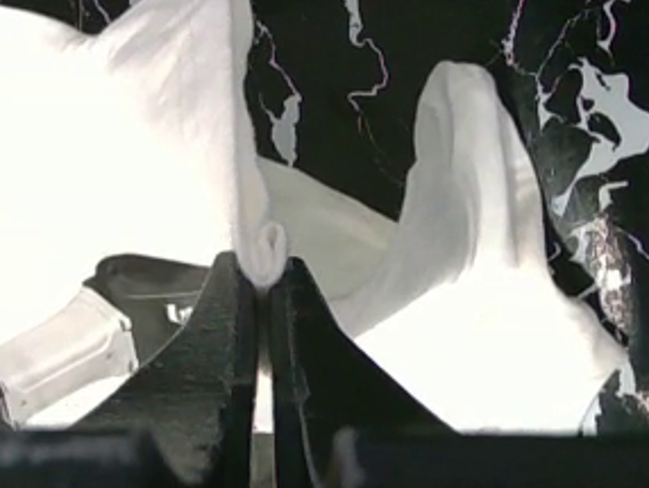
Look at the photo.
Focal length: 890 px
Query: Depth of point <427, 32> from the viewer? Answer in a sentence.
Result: It's about 33.2 centimetres away.
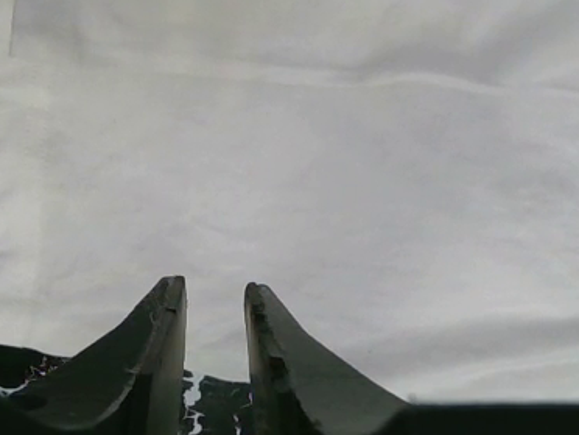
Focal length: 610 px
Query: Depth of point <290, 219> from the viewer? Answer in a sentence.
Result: It's about 24.3 centimetres away.
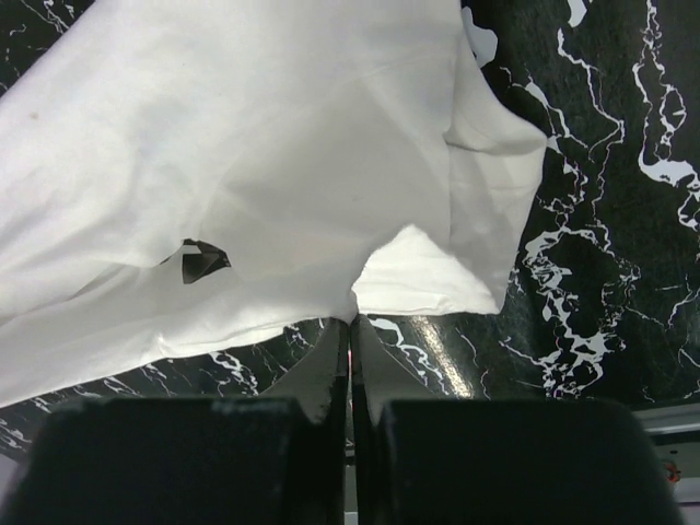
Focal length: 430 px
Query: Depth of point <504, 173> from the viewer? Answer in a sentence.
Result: It's about 25.1 centimetres away.
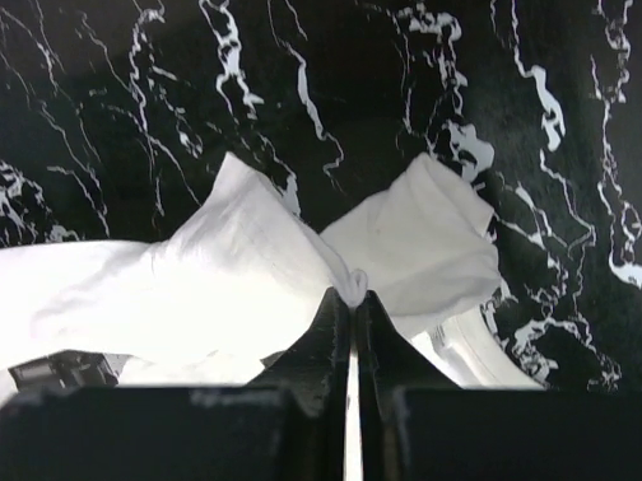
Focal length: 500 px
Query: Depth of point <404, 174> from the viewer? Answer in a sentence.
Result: It's about 33.0 centimetres away.
